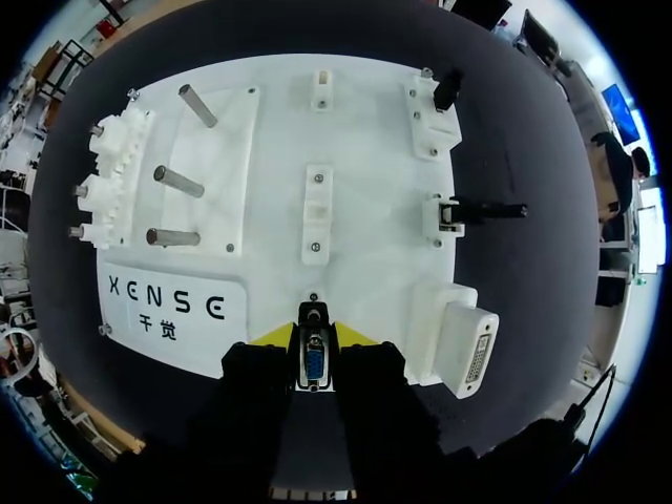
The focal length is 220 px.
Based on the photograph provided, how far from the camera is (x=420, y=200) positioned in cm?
13.2

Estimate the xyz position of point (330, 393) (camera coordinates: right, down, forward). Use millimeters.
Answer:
(5, 107, 135)

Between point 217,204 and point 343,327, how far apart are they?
0.100 m

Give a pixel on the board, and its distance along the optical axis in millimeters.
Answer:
(368, 156), 131 millimeters

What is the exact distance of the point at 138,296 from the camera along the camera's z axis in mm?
123

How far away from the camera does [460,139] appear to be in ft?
0.375

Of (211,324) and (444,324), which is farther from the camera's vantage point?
(211,324)

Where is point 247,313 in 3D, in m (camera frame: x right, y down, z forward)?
(-0.047, 0.042, 0.128)

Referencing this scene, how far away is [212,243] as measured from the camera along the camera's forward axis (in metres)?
0.122

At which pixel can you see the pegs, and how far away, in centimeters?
(173, 180), 8.8 centimeters

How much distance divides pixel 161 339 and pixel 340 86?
0.230 metres

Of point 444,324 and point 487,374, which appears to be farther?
point 487,374

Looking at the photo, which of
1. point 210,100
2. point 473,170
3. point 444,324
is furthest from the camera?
point 473,170

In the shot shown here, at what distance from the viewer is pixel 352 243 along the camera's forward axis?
131mm

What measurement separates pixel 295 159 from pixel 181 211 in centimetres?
8.1

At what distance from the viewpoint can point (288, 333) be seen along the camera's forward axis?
0.092 m

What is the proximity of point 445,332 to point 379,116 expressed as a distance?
0.463 feet

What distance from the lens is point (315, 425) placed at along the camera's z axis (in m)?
0.136

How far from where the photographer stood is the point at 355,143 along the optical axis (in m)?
0.131
